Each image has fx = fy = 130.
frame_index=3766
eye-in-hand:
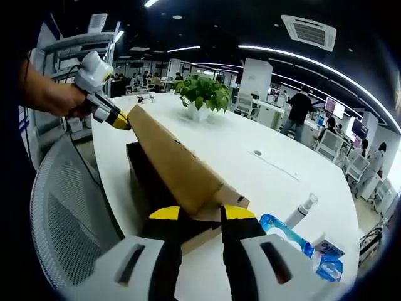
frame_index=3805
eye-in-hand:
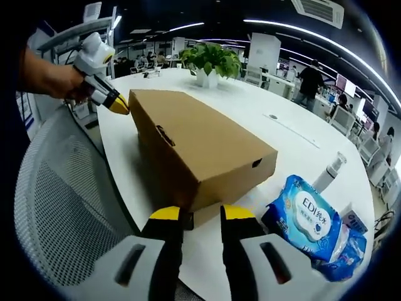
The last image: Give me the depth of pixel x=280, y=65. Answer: Somewhere near 13.8 feet.
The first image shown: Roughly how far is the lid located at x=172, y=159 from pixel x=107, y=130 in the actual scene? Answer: Roughly 2.1 feet in a straight line.
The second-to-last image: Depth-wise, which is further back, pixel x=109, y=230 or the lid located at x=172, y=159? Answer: pixel x=109, y=230
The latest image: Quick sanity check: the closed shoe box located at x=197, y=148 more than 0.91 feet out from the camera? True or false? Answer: False.
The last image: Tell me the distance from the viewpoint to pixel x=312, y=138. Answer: Approximately 1.4 feet.
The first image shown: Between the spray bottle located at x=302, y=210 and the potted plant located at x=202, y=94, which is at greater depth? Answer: It would be the potted plant.
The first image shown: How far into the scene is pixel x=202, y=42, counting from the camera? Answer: Around 12.8 feet.
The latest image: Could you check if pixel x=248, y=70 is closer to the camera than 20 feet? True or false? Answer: True.
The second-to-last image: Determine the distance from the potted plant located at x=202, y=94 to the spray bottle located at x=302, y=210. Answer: I get 2.4 feet.
